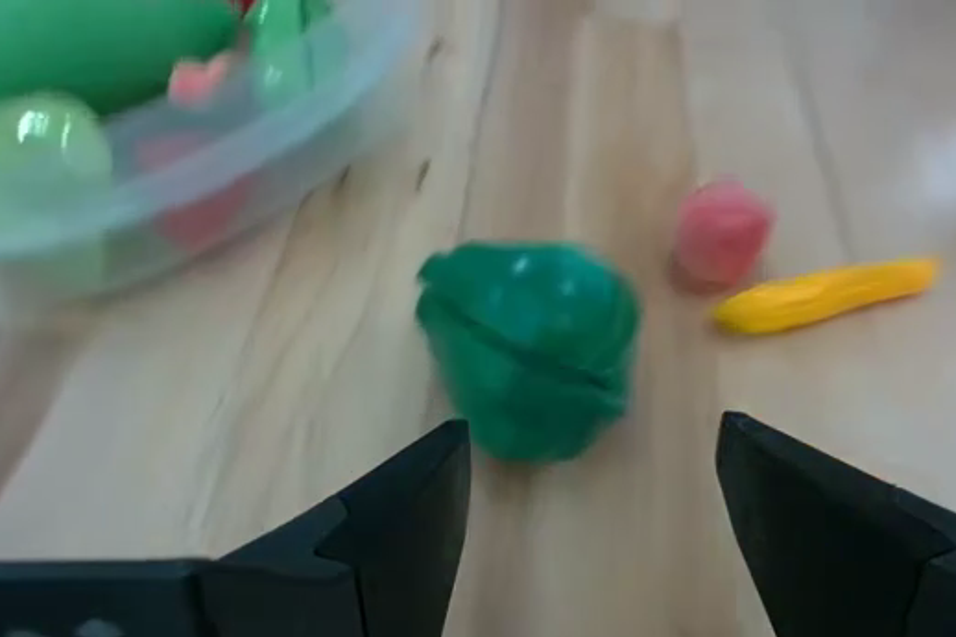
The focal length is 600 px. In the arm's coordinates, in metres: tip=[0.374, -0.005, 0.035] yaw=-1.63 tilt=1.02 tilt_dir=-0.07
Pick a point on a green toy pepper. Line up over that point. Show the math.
Green toy pepper: at (526, 312)
Where the gripper would land: (577, 522)
Error right in the image ≈ -0.012 m
Error up in the image ≈ 0.025 m
Image right, in the arm's axes = (cos(yaw), sin(yaw)) = (cos(-1.63), sin(-1.63)) = (-0.059, -0.998)
Image up, in the arm's axes = (-sin(yaw), cos(yaw)) = (0.998, -0.059)
Move = error right × image right + error up × image up = -0.012 × (-0.059, -0.998) + 0.025 × (0.998, -0.059) = (0.026, 0.011) m
New position = tip + move = (0.374, -0.005) + (0.026, 0.011) = (0.400, 0.006) m
Distance to move = √(0.026² + 0.011²) = 0.028 m
Already lined up (within 0.02 m)? 0.028 ≥ 0.02, so no
